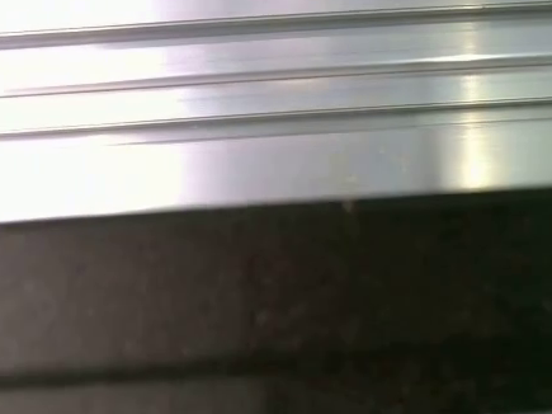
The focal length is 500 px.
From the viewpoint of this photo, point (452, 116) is 20.3 centimeters away.
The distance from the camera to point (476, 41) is 20.4 centimeters.
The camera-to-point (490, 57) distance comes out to 20.3 centimeters.
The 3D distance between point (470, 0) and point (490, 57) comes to 2.5 centimeters.
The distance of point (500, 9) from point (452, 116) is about 4.9 centimeters.
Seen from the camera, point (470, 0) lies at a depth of 20.6 centimeters.
